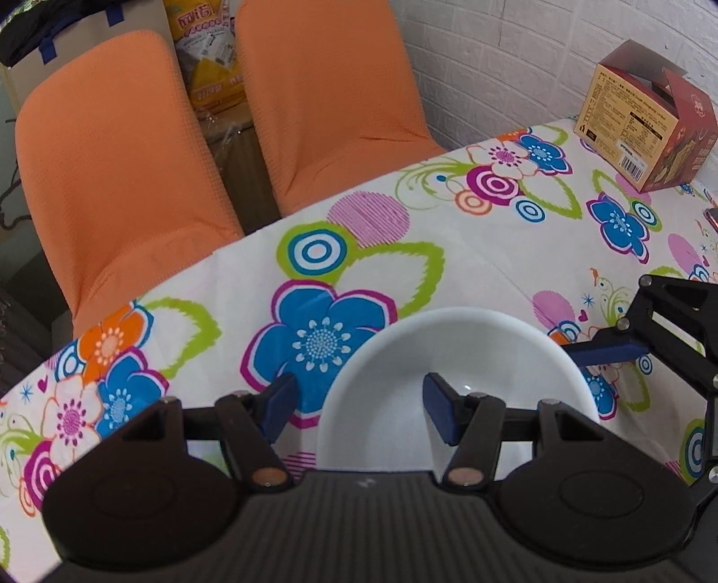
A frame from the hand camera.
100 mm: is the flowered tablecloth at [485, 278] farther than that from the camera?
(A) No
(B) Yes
B
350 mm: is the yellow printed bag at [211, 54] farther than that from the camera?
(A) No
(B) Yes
B
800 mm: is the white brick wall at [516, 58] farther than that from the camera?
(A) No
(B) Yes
A
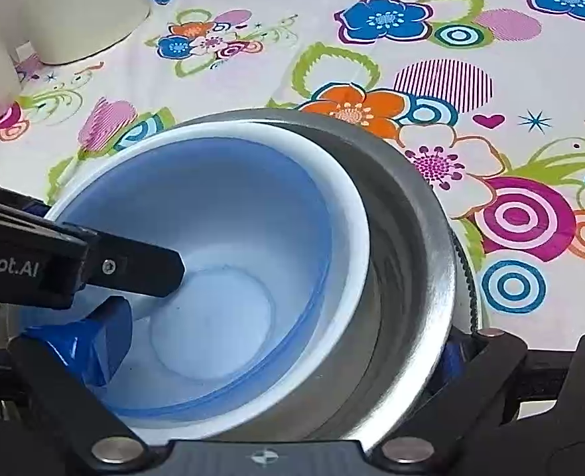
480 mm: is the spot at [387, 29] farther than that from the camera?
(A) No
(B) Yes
A
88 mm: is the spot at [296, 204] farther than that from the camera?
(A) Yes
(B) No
A
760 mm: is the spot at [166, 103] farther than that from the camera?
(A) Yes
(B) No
B
